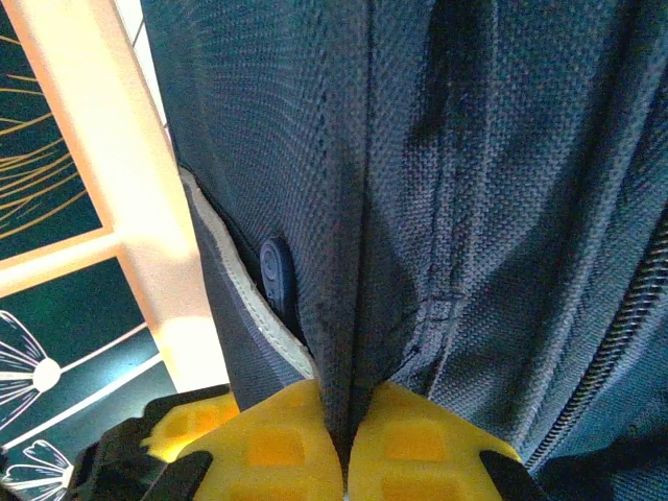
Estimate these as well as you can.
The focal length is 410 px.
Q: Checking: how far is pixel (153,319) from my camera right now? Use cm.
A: 60.1 centimeters
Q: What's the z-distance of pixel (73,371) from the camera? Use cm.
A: 55.0 centimeters
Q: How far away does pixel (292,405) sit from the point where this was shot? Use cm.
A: 7.8 centimeters
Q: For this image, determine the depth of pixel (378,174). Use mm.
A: 67 millimeters
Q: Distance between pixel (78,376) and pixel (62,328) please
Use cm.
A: 7.0 centimeters
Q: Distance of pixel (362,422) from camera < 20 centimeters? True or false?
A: true
